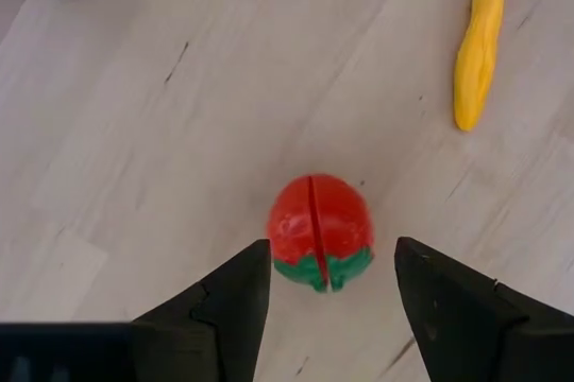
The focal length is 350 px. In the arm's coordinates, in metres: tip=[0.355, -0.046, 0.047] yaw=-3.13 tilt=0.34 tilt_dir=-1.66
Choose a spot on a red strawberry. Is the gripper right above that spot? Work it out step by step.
Red strawberry: pixel (321, 231)
Spot straight below the gripper: (323, 249)
Offset right in the picture ≈ -0.001 m
Offset up in the picture ≈ 0.006 m
Picture right, in the arm's axes = (cos(yaw), sin(yaw)) = (cos(-3.13), sin(-3.13)) = (-1.000, -0.012)
Picture up, in the arm's axes = (-sin(yaw), cos(yaw)) = (0.012, -1.000)
Move = offset right · picture right + offset up · picture up = -0.001 · (-1.000, -0.012) + 0.006 · (0.012, -1.000) = (0.001, -0.006) m
Goal = tip + move = (0.355, -0.046) + (0.001, -0.006) = (0.356, -0.052) m
Length of the move = √(0.001² + (-0.006)²) = 0.006 m
Lined up (within 0.02 m)? 0.006 < 0.02, so yes
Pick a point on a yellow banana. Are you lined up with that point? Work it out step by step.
Yellow banana: pixel (477, 62)
Spot straight below the gripper: (323, 249)
Offset right in the picture ≈ 0.069 m
Offset up in the picture ≈ 0.075 m
Picture right, in the arm's axes = (cos(yaw), sin(yaw)) = (cos(-3.13), sin(-3.13)) = (-1.000, -0.012)
Picture up, in the arm's axes = (-sin(yaw), cos(yaw)) = (0.012, -1.000)
Move = offset right · picture right + offset up · picture up = 0.069 · (-1.000, -0.012) + 0.075 · (0.012, -1.000) = (-0.068, -0.076) m
Goal = tip + move = (0.355, -0.046) + (-0.068, -0.076) = (0.287, -0.122) m
Length of the move = √((-0.068)² + (-0.076)²) = 0.102 m
Lined up (within 0.02 m)? 0.102 ≥ 0.02, so no
